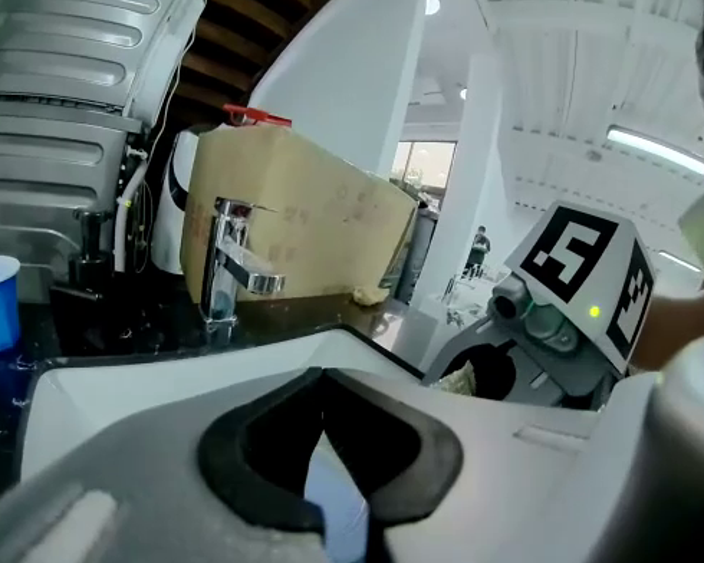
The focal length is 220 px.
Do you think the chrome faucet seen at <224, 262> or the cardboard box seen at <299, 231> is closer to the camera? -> the chrome faucet
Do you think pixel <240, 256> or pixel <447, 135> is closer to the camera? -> pixel <240, 256>
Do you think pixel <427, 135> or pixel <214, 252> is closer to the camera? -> pixel <214, 252>
